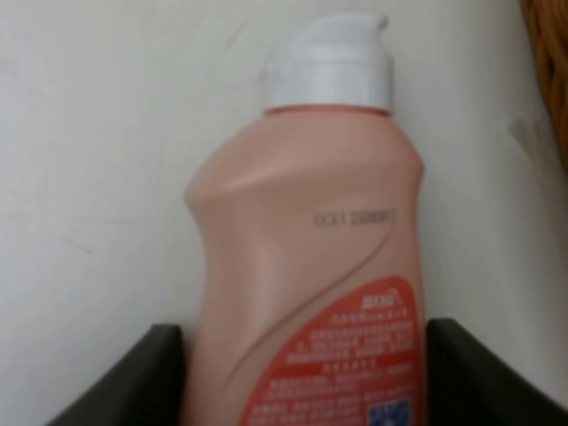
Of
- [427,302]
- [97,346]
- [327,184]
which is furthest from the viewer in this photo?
[427,302]

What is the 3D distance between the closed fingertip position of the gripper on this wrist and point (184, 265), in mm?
34

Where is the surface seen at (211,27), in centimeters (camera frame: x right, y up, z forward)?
(-1.6, 4.2, 12.0)

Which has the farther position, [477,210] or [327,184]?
[477,210]

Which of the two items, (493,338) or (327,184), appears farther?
(493,338)

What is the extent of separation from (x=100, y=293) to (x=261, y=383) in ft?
0.147

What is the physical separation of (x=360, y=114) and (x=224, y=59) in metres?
0.037

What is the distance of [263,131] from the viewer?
0.104 metres

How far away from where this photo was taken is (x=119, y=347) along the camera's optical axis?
12.0cm

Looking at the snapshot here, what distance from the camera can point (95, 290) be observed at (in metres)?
0.118

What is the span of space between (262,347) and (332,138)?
4.0cm

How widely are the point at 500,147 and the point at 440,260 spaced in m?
0.034

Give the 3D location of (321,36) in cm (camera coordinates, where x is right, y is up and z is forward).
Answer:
(0.8, 3.6, 10.7)

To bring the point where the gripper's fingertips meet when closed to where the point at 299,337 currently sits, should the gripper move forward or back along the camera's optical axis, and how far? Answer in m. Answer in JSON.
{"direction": "back", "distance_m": 0.025}

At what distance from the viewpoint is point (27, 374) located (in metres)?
0.115

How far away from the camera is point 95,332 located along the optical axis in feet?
0.389

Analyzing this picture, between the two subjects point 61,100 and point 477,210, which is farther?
point 477,210

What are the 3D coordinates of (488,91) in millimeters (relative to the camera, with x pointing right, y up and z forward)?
(54, 33, 142)

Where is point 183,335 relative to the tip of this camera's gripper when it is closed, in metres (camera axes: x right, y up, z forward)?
(-0.027, 0.003, 0.004)

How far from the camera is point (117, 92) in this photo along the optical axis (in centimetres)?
11.6

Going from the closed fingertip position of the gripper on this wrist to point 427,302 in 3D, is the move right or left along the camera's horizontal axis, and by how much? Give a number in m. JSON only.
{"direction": "right", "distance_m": 0.033}

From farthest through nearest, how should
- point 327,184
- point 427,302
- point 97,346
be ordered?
point 427,302, point 97,346, point 327,184

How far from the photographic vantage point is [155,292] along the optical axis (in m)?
0.121

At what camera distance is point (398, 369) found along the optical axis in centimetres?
10.0

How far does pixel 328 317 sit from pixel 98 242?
54 mm

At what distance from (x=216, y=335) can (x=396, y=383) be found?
35 mm

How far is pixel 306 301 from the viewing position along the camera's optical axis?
9.6 centimetres
